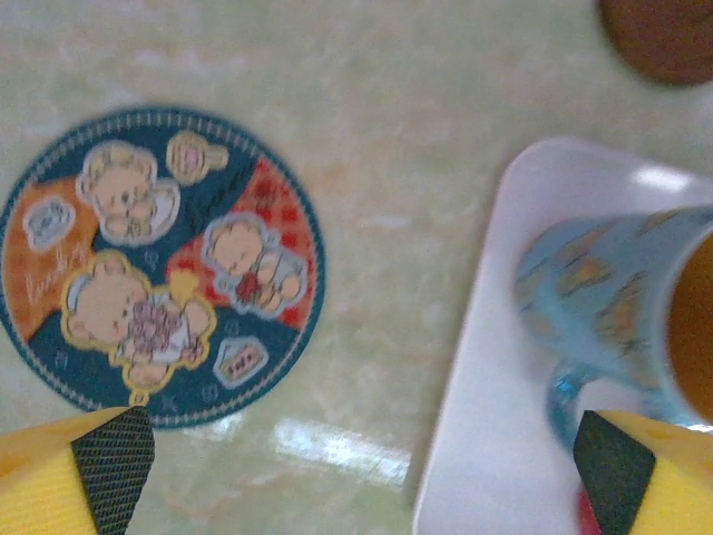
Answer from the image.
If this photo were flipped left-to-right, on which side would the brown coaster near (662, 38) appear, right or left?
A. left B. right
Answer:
A. left
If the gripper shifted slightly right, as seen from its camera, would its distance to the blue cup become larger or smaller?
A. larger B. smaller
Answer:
B. smaller
